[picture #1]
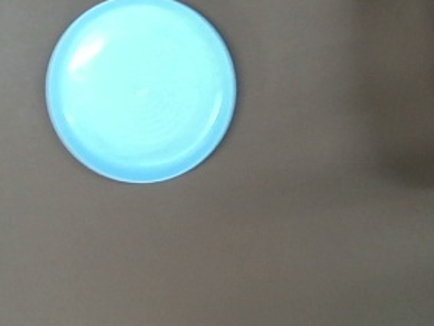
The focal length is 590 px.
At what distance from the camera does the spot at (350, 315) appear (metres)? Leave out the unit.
0.649
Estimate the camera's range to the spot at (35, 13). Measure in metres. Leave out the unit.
0.577
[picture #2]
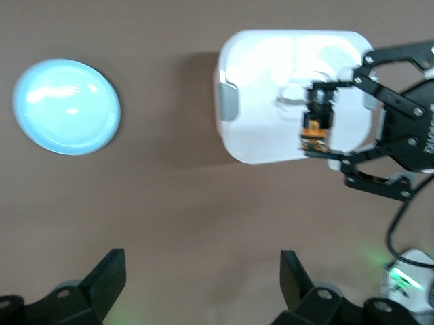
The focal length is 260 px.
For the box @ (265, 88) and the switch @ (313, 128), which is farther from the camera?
box
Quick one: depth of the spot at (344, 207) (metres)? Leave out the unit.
0.783
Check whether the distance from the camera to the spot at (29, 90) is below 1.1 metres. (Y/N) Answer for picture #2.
Y
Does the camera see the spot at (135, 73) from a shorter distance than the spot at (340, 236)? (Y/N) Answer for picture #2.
Y
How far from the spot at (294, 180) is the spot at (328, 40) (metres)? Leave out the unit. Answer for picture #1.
0.146
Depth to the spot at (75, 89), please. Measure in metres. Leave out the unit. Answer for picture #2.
0.524
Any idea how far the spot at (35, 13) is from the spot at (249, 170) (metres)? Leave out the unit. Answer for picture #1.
0.269
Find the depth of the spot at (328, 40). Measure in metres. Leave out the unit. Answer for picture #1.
0.597
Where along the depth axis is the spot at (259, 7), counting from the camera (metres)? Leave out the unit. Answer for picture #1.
0.588
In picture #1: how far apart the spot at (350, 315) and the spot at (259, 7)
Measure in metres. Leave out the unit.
0.339
